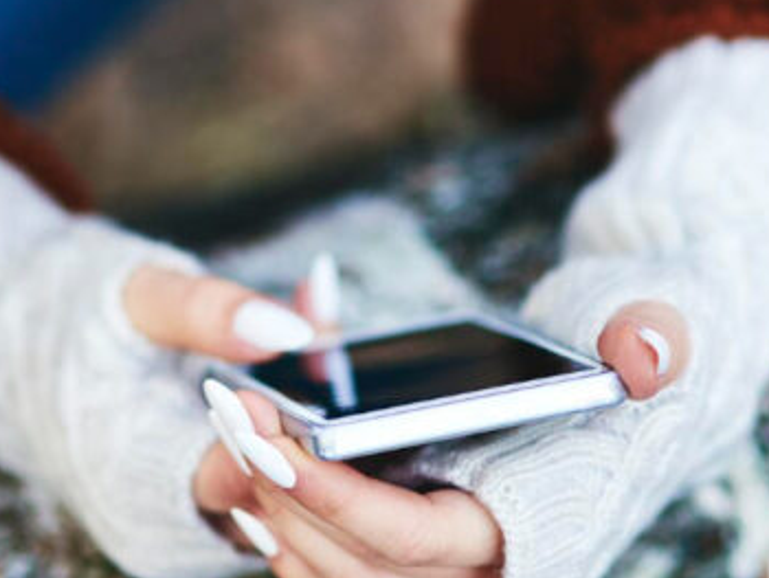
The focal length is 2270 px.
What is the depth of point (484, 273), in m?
0.787
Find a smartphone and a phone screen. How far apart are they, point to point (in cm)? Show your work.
Smartphone: at (427, 385), depth ≈ 61.1 cm
Phone screen: at (411, 368), depth ≈ 63.2 cm
Offset in the image plane ≈ 0.4 cm
Depth offset = 63.2 - 61.1 = 2.1 cm
Distance = √(offset in the image plane² + depth offset²) = √(0.4² + 2.1²) = 2.1 cm
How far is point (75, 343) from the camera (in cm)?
66.0
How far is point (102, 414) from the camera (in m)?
0.652
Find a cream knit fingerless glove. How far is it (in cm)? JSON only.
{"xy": [693, 247], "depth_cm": 67.6}
